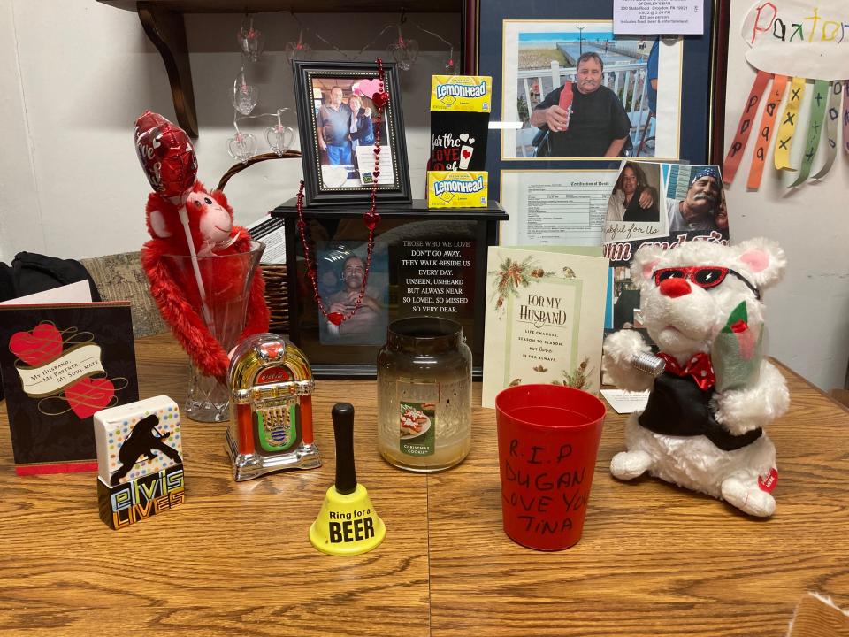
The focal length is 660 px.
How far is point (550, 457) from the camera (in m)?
0.675
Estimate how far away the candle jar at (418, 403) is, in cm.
83.6
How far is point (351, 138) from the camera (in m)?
1.136
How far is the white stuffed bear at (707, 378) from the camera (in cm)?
75.6
